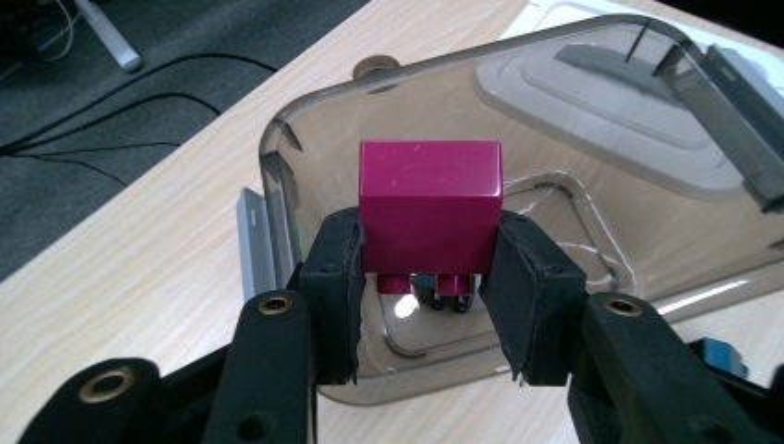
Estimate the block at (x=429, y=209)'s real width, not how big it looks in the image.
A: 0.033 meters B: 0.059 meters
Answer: A: 0.033 meters
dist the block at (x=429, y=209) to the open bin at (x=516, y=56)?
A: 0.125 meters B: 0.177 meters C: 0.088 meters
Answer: B: 0.177 meters
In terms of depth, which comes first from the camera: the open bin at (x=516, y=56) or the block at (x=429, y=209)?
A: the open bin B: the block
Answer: B: the block
